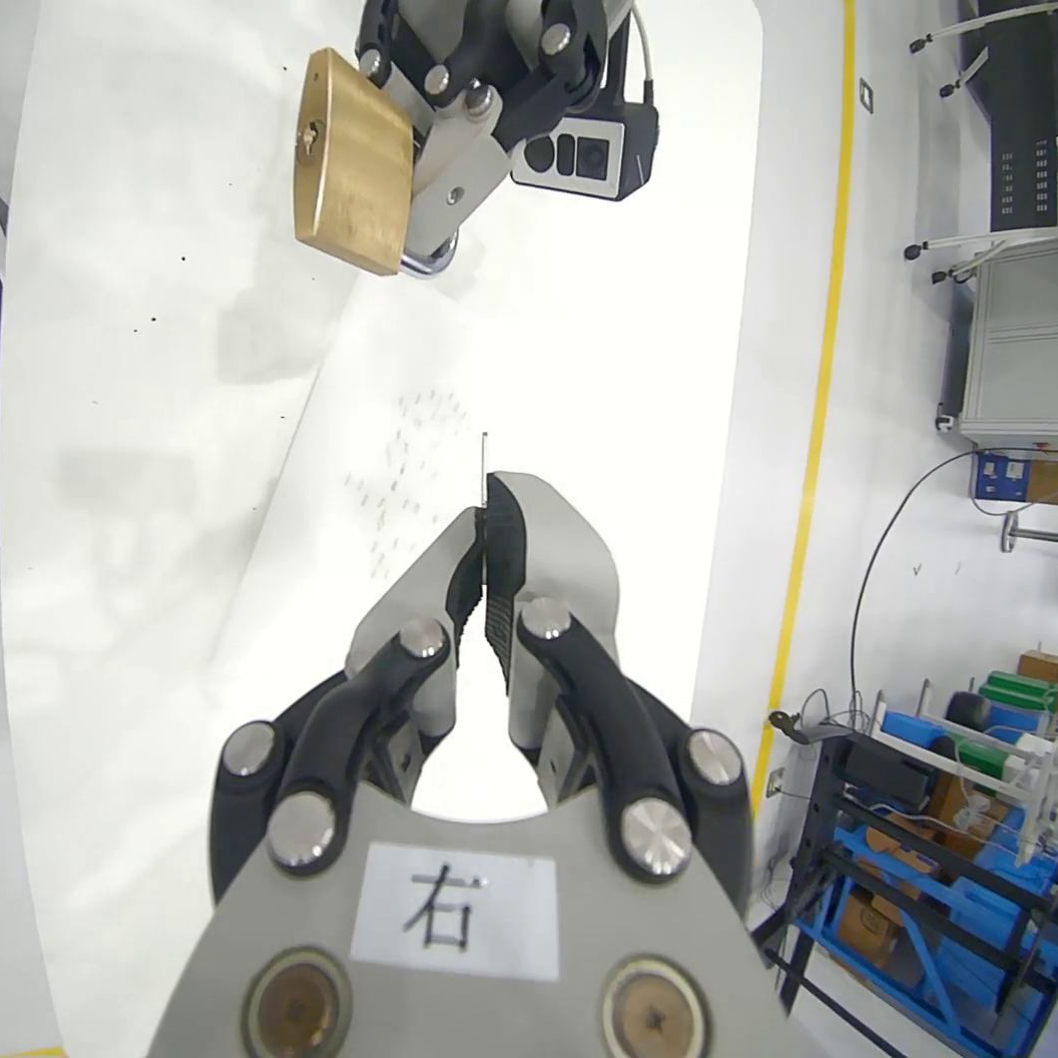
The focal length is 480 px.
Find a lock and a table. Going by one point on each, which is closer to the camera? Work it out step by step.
Lock: at (351, 165), depth ≈ 11.2 cm
Table: at (614, 400), depth ≈ 42.9 cm
Comparison: 11.2 < 42.9
Answer: lock
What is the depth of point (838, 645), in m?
2.178
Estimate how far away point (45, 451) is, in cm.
26.0
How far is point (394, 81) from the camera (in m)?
0.130
